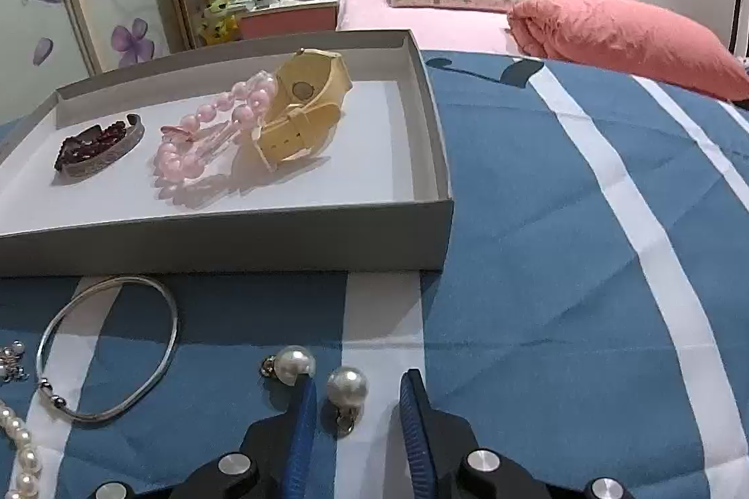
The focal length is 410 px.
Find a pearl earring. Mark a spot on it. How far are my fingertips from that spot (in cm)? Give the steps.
Where the fingertips would meet: pixel (362, 394), depth: about 12.9 cm
Pearl earring: pixel (346, 385), depth: about 12.2 cm
Ahead = object depth - fingertip depth = 12.2 - 12.9 = -0.7 cm
Right of the fingertips: about -0.5 cm
Down from the fingertips: about -0.5 cm
Total distance = sqrt(ahead^2 + right^2 + down^2) = sqrt((-0.7)^2 + (-0.5)^2 + (-0.5)^2) = 1.0 cm
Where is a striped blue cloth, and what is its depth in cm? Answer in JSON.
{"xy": [654, 307], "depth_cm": 14.0}
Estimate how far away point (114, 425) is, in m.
0.123
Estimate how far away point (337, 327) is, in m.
0.146
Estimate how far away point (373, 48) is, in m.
0.272
